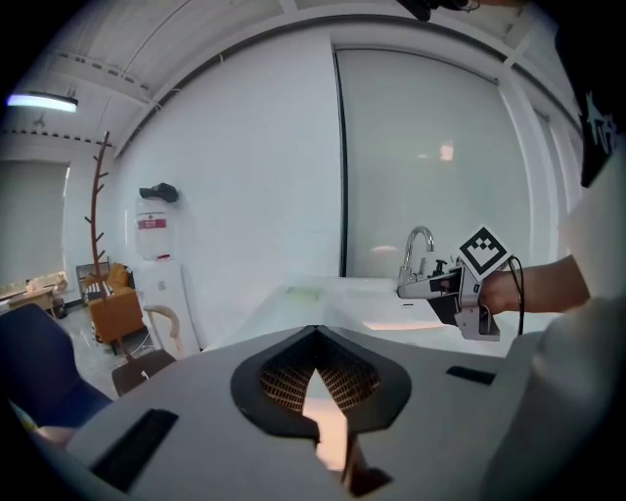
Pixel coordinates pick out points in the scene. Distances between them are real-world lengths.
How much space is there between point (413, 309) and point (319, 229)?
502 mm

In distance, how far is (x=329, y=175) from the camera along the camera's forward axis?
0.598m

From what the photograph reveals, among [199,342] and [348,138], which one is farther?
[199,342]

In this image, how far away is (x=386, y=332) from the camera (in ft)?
1.580

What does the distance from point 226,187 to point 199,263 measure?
1.716ft

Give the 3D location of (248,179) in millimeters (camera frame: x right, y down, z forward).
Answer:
(-332, -372, 689)

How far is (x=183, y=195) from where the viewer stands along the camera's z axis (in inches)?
32.21

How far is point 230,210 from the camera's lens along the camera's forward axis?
28.80 inches

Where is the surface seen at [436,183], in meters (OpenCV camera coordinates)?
(0.675, -0.369, 0.624)

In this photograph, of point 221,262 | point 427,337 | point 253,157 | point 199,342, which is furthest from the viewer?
point 199,342

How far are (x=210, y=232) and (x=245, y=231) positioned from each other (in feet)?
0.877

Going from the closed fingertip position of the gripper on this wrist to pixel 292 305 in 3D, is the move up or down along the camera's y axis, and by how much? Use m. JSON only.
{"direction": "down", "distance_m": 0.133}

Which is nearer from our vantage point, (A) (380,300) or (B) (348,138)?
(A) (380,300)

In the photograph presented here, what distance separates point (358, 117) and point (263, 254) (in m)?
0.953

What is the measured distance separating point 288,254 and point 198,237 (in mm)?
646

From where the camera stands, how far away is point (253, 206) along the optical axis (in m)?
0.696

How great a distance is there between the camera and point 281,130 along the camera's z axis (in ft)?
2.043

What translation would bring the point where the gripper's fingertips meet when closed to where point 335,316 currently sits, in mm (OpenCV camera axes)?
(74, 180, 386)

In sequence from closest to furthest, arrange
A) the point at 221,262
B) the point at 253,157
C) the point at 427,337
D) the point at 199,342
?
the point at 427,337
the point at 253,157
the point at 221,262
the point at 199,342

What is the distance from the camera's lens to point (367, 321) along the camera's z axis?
505mm

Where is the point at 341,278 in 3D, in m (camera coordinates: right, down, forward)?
(0.126, 0.120, 0.629)

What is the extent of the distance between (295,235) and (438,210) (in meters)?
0.767

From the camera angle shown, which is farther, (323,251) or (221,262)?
(221,262)

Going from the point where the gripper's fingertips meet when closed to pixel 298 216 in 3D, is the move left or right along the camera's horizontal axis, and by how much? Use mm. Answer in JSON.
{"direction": "left", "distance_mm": 71}

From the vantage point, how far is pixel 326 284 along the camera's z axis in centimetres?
62.3

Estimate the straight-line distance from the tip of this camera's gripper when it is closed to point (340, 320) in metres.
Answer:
0.458

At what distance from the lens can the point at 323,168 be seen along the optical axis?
0.600 meters
